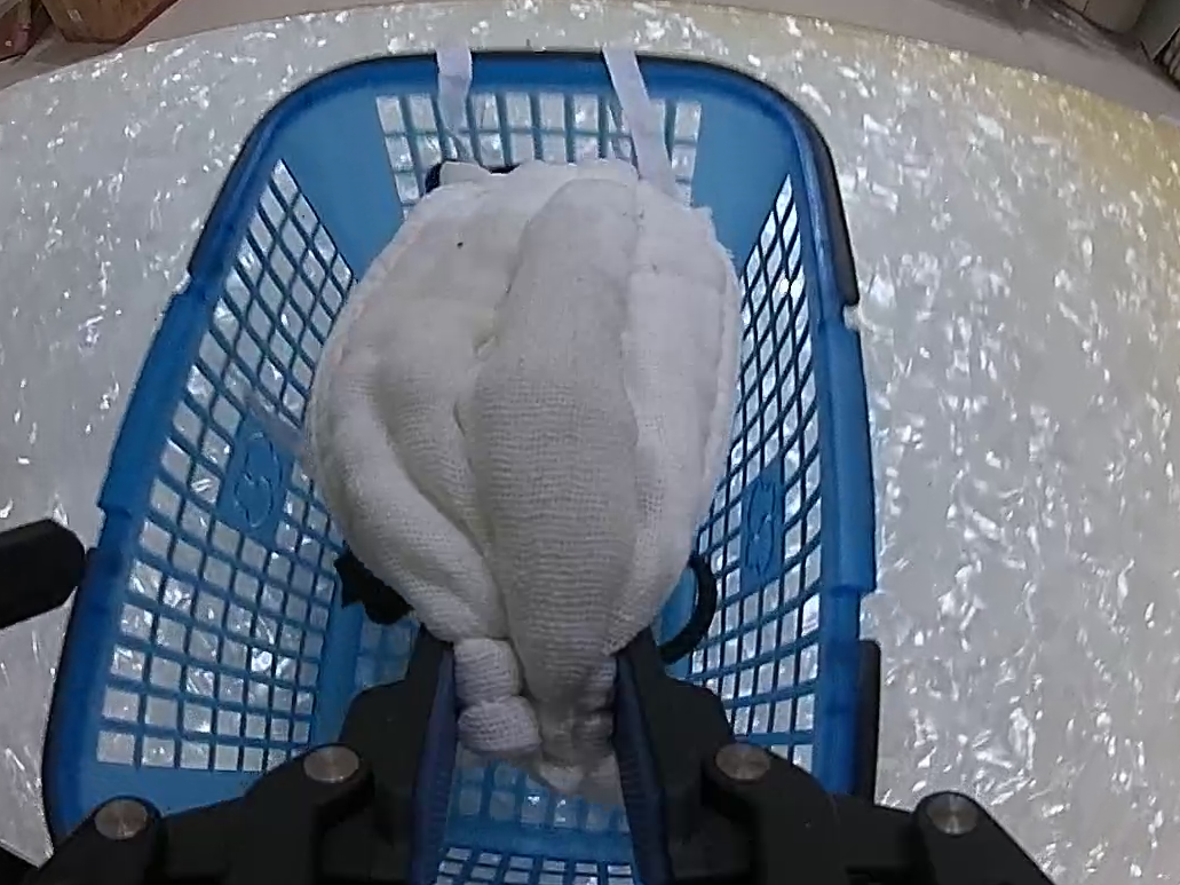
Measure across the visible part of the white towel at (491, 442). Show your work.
Actual size ≈ 6.9 cm
Endpoints: (314, 385), (705, 512)
Size in the image = √((705 − 314)² + (512 − 385)²) = 411 px
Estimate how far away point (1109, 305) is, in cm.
31.7
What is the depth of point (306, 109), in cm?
20.4
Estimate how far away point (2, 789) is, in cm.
24.9
